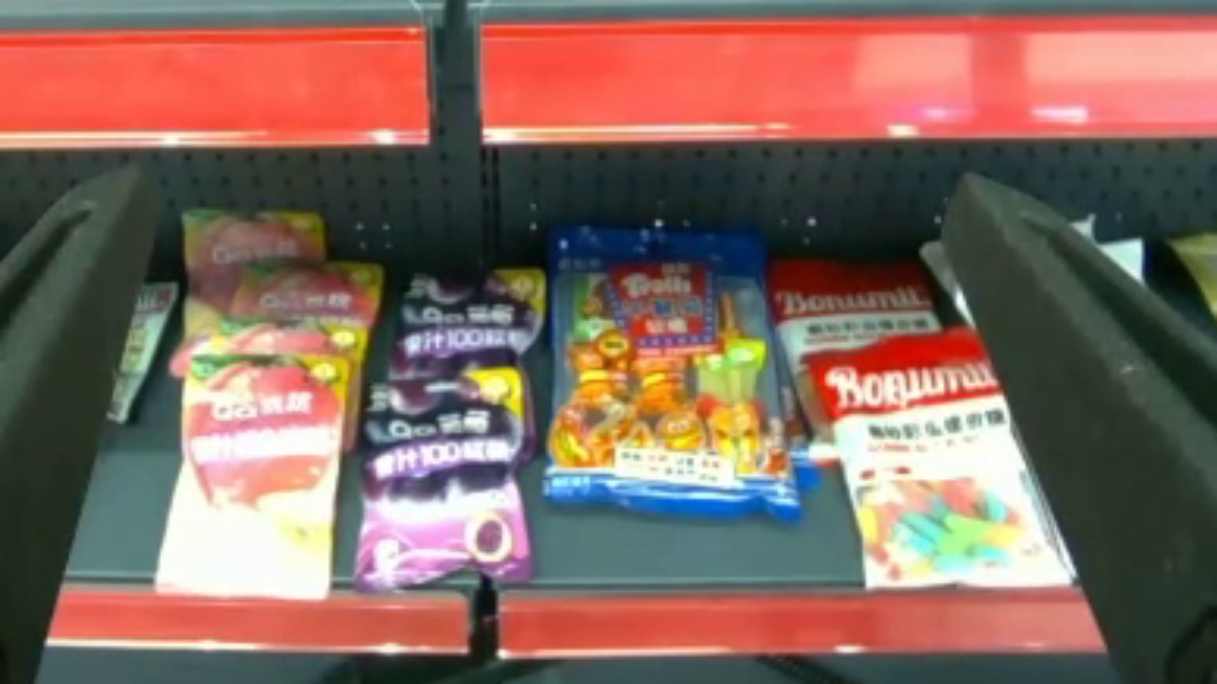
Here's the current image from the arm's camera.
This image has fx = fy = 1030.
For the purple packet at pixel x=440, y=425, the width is 9.5 cm.
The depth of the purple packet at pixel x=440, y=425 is 69.2 cm.
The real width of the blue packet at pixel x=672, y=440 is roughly 14.5 cm.
